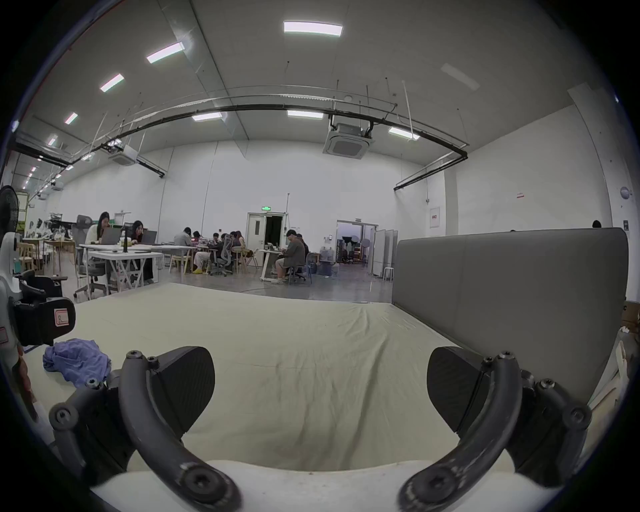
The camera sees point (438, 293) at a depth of 0.87 m.
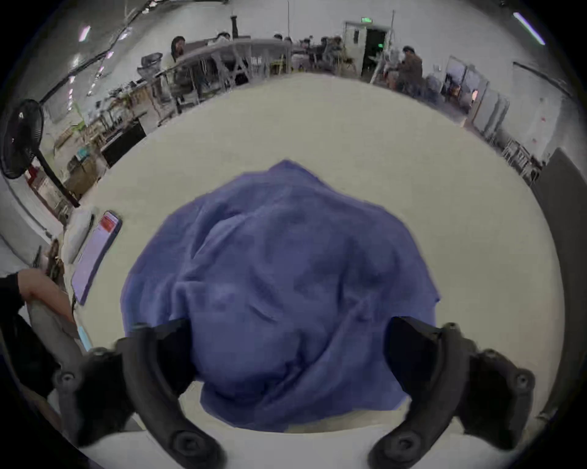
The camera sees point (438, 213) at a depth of 0.19 m.
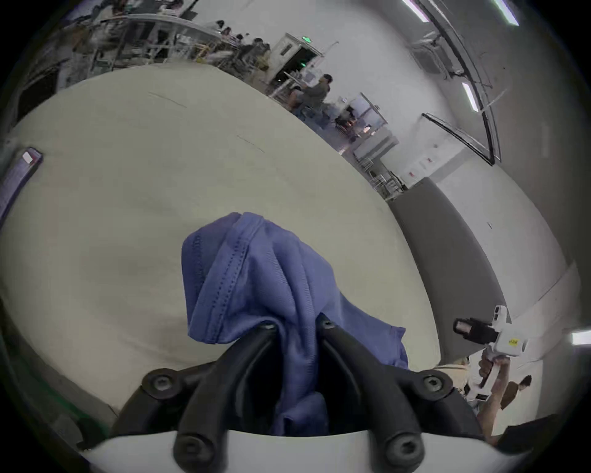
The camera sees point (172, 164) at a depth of 0.23 m.
